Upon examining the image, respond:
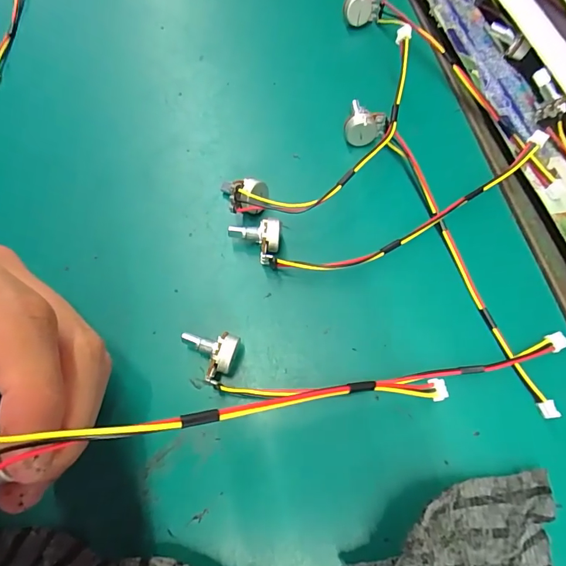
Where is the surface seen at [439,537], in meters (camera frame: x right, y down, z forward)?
(0.057, 0.094, 0.151)

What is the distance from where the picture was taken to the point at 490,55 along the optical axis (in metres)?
0.236

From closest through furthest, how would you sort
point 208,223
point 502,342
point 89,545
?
point 89,545, point 502,342, point 208,223

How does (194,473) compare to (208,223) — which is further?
(208,223)

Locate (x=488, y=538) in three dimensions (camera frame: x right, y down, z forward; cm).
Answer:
(7.5, 9.3, 15.0)

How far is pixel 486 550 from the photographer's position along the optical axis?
14.8 centimetres

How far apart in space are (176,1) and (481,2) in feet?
0.627

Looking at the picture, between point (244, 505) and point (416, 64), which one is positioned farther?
point (416, 64)

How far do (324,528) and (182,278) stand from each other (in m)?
0.124

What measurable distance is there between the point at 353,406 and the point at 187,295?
0.092m

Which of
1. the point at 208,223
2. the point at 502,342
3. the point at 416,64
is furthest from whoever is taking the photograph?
the point at 416,64

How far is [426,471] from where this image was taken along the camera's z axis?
0.547 feet

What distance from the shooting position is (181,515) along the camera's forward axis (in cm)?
16.3

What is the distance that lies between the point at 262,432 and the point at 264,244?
3.26 inches

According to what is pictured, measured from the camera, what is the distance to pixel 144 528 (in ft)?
0.531

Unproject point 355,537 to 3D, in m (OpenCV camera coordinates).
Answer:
(0.028, 0.099, 0.159)

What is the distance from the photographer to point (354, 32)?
10.11 inches

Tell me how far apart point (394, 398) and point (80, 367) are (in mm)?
123

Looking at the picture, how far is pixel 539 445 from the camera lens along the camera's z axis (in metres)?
0.169

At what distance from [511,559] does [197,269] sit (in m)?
0.171

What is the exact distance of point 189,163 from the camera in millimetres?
223

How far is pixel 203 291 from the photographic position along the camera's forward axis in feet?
0.645

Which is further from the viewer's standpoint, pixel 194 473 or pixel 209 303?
pixel 209 303
